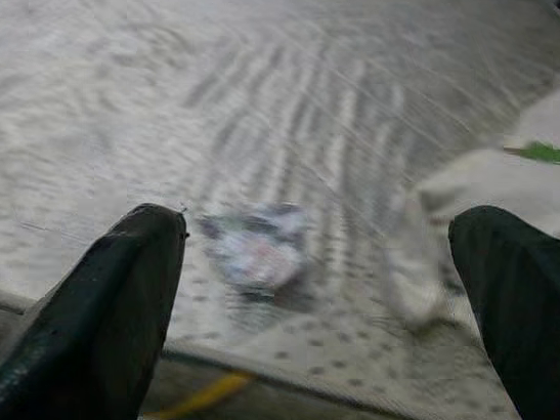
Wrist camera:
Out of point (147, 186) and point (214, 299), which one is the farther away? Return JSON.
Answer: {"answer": "point (147, 186)"}
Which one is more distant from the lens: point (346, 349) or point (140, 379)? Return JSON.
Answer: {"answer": "point (346, 349)"}
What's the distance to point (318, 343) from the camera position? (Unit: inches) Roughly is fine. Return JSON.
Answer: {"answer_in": 12}
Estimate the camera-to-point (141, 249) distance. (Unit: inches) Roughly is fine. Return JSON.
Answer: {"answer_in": 3}
